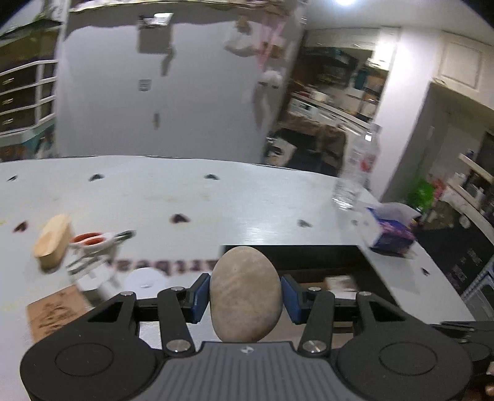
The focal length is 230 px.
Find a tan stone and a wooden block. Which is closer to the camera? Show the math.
Tan stone: at (246, 287), depth ≈ 12.2 cm
Wooden block: at (57, 309), depth ≈ 16.7 cm
Compare the depths: 12.2 < 16.7
Closer to the camera: tan stone
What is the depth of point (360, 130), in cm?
177.1
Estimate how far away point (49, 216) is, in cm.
28.2
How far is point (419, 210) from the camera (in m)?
1.41
